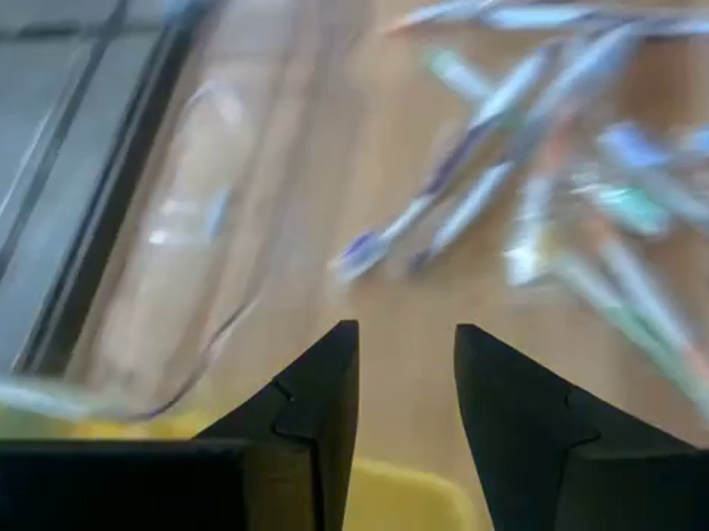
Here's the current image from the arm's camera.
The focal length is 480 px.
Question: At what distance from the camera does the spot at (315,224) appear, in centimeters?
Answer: 31.2 centimeters.

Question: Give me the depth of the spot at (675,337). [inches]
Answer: 8.8 inches.

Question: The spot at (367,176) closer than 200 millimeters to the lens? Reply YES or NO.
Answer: NO.

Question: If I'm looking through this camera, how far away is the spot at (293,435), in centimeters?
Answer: 6.0 centimeters.

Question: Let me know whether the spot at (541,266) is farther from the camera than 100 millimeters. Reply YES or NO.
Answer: YES.

